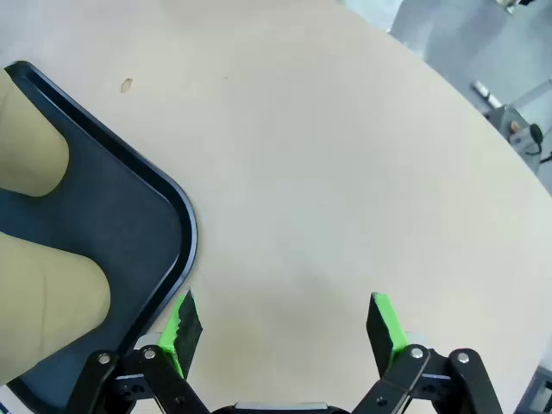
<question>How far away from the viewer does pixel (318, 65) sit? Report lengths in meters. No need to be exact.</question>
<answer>around 0.29 meters</answer>
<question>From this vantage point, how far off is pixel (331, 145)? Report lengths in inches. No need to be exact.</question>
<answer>around 11 inches</answer>
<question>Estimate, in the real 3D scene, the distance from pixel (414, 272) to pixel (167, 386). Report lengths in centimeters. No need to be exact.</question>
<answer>around 25 centimeters</answer>
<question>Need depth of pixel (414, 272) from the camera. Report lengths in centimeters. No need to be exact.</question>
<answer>around 27 centimeters</answer>
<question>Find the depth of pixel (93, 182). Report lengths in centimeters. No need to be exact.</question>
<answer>around 24 centimeters</answer>
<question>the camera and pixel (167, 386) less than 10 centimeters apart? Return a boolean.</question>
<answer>true</answer>
